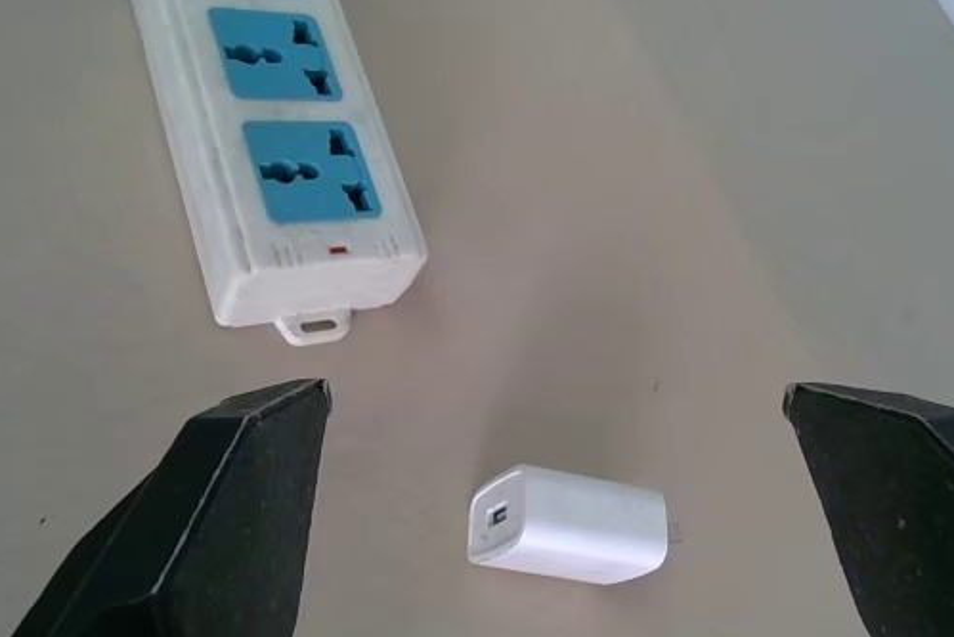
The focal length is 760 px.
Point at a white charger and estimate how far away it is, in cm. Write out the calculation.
Location: (568, 527)
Edges: (469, 509), (667, 542)
Size in the image = sqrt((667 - 469)^2 + (542 - 509)^2) = 201 px
Real size ≈ 5.9 cm
Distance from the camera = focal length * real size / size in the image = 760 * 5.9 / 201 = 22.3 cm
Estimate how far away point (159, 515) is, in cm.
6.4
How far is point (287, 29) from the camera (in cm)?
22.6
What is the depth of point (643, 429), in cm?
28.1
